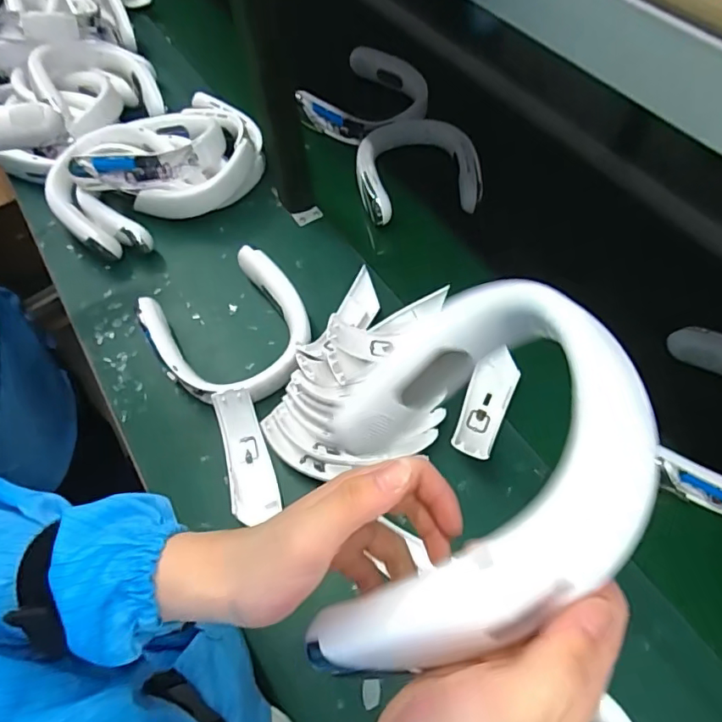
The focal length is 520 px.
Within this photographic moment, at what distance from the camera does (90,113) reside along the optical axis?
0.888 meters

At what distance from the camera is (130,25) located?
1.039 metres

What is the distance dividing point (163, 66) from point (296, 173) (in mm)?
357

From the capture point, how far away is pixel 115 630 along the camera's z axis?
9.05 inches

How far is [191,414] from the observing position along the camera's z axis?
0.641 meters

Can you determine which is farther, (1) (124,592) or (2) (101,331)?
(2) (101,331)

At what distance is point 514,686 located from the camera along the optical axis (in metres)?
0.183

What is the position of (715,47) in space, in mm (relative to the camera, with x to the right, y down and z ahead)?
(157, -139, 229)

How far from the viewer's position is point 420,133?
33.53 inches

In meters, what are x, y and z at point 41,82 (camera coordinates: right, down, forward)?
(-0.529, -0.460, 0.855)

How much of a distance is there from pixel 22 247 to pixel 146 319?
28.23 inches

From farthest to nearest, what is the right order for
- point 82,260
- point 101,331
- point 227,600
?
point 82,260, point 101,331, point 227,600

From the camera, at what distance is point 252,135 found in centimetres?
82.7

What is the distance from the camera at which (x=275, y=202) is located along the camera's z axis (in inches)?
31.57

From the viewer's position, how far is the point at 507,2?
297mm

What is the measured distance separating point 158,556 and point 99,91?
3.072ft

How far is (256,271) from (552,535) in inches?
22.44

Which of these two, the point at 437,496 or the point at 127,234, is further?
the point at 127,234

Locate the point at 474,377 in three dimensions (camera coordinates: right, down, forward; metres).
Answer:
(0.138, 0.020, 0.629)

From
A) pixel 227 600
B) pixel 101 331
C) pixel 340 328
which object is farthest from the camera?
pixel 101 331

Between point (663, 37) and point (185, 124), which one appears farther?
point (185, 124)

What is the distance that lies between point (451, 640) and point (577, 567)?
62 millimetres

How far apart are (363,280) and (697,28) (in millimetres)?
512
